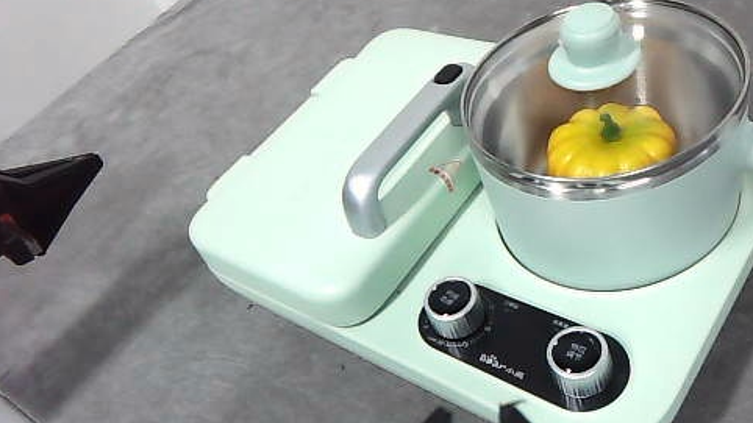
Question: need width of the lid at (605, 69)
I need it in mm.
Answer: 101 mm

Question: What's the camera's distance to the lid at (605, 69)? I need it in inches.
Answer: 14.5 in

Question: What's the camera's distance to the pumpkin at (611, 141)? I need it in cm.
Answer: 41.7 cm

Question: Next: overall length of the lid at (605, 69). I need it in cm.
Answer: 15.2 cm

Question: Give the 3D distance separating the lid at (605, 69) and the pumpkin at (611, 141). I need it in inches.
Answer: 2.3 in

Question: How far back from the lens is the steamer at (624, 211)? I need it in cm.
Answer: 35.8 cm

